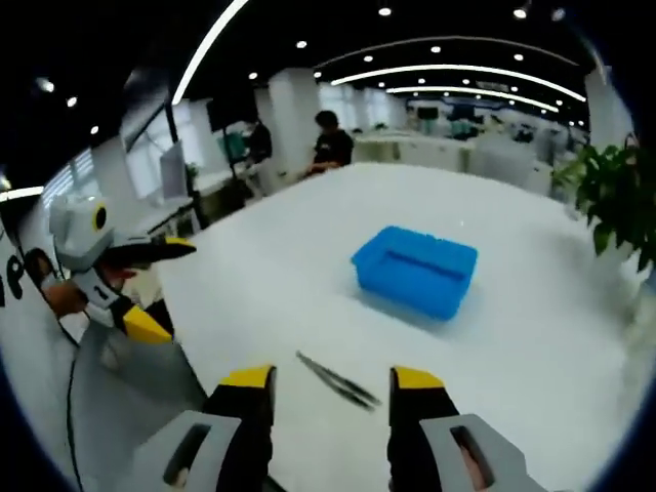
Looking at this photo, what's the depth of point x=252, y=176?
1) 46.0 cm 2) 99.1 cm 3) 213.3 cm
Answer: 3
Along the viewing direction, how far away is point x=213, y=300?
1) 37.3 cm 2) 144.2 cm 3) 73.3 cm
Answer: 1
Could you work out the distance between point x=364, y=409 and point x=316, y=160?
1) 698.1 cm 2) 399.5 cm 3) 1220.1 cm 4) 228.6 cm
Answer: 4
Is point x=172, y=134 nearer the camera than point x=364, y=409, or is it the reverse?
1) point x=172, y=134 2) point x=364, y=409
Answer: 2
